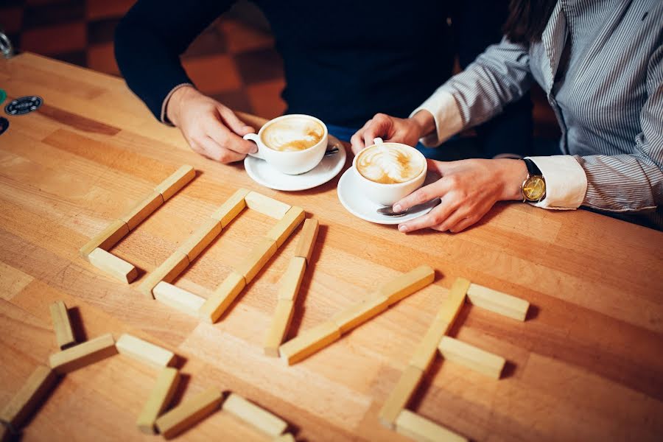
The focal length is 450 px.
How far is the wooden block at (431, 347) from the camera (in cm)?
75.9
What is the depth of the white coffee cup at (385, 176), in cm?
94.5
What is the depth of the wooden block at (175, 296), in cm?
84.2
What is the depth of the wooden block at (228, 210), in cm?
101.3
